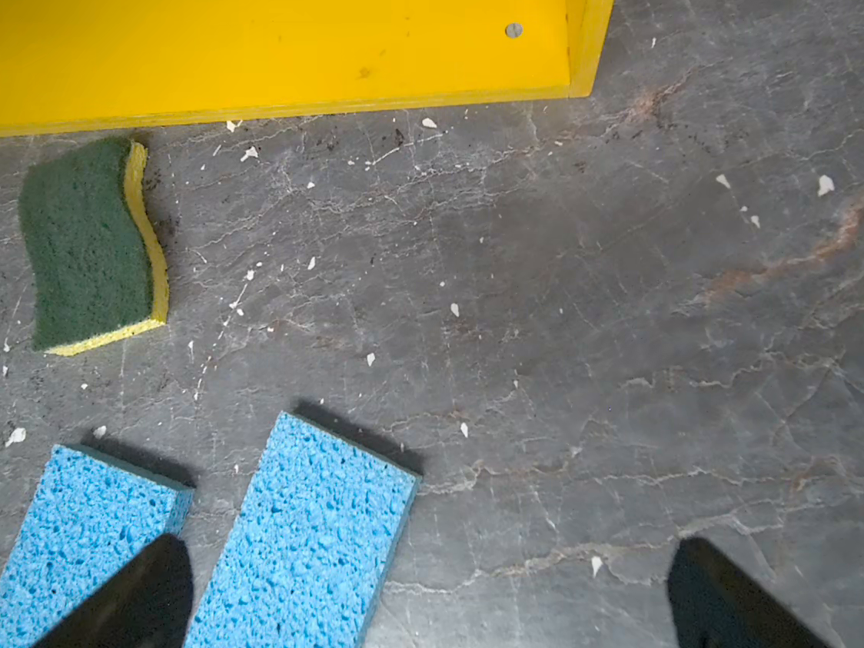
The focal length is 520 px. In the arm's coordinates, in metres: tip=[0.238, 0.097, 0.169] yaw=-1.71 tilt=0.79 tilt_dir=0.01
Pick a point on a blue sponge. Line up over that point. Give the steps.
Blue sponge: at (288, 604)
Spot straight below the gripper: (491, 489)
Error right in the picture ~ -0.091 m
Error up in the picture ~ -0.046 m
Picture right, in the arm's axes = (cos(yaw), sin(yaw)) = (cos(-1.71), sin(-1.71)) = (-0.139, -0.990)
Picture up, in the arm's axes = (-sin(yaw), cos(yaw)) = (0.990, -0.139)
Move = error right * picture right + error up * picture up = -0.091 * (-0.139, -0.990) + (-0.046) * (0.990, -0.139) = (-0.033, 0.096) m
Target = tip + move = (0.238, 0.097) + (-0.033, 0.096) = (0.205, 0.193) m
Distance to move = sqrt((-0.033)**2 + 0.096**2) = 0.102 m
Lined up already (within 0.02 m)? 0.102 >= 0.02, so no
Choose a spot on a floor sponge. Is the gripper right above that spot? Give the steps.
Floor sponge: at (93, 249)
Spot straight below the gripper: (491, 489)
Error right in the picture ~ -0.217 m
Error up in the picture ~ 0.113 m
Picture right, in the arm's axes = (cos(yaw), sin(yaw)) = (cos(-1.71), sin(-1.71)) = (-0.139, -0.990)
Picture up, in the arm's axes = (-sin(yaw), cos(yaw)) = (0.990, -0.139)
Move = error right * picture right + error up * picture up = -0.217 * (-0.139, -0.990) + 0.113 * (0.990, -0.139) = (0.142, 0.199) m
Target = tip + move = (0.238, 0.097) + (0.142, 0.199) = (0.380, 0.296) m
Distance to move = sqrt(0.142**2 + 0.199**2) = 0.244 m
Lined up (within 0.02 m)? 0.244 >= 0.02, so no
